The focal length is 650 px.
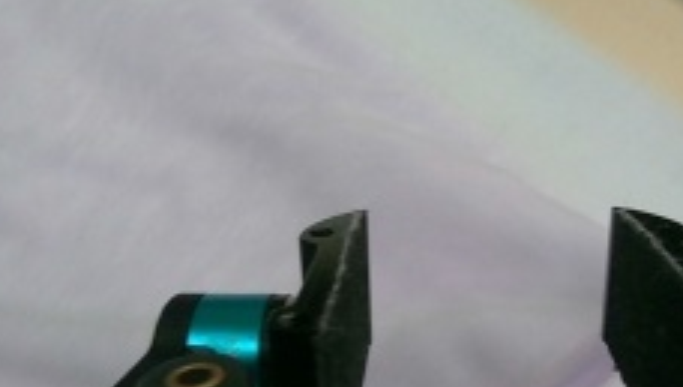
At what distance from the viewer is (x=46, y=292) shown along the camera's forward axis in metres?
0.232

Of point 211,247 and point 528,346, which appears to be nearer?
point 528,346

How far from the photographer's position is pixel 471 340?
0.203 m

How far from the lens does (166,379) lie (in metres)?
0.069

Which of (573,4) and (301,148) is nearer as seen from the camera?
(301,148)

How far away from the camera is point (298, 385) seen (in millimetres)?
74

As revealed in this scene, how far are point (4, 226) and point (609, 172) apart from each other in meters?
0.220

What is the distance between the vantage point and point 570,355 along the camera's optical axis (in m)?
0.195

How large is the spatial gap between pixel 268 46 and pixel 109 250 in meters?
0.107

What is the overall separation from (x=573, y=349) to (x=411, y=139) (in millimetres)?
99

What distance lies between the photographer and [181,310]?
0.083 meters

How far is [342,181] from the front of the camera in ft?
0.795

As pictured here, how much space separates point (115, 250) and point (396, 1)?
15.7 cm

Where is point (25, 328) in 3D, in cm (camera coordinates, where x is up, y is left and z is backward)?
(-4.5, 10.3, -22.6)

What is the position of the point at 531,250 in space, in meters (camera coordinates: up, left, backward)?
(-0.019, -0.066, -0.217)

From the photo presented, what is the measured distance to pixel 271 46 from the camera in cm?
28.6

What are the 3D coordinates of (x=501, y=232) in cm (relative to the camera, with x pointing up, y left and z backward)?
(-1.4, -5.6, -22.2)

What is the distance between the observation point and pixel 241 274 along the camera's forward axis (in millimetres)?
226

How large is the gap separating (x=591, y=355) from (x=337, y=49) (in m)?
0.162

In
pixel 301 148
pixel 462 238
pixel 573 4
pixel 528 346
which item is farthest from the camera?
pixel 573 4

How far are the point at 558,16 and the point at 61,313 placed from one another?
237 mm

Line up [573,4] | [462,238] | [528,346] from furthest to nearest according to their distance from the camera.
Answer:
[573,4], [462,238], [528,346]
